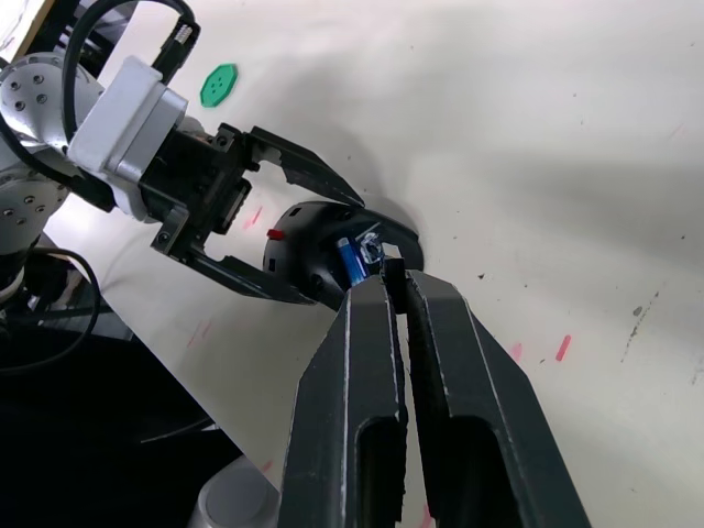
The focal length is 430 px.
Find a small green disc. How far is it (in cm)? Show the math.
Position in the image: (219, 83)
Edge pixels: (207, 108), (229, 63)
Size in the image = √((229 - 207)² + (108 - 63)²) = 50 px
True size ≈ 5.0 cm
Depth = focal length × true size / size in the image = 430 × 5.0 / 50 = 43.0 cm
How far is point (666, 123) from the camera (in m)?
0.182
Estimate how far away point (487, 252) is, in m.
0.208
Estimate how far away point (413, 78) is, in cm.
27.7
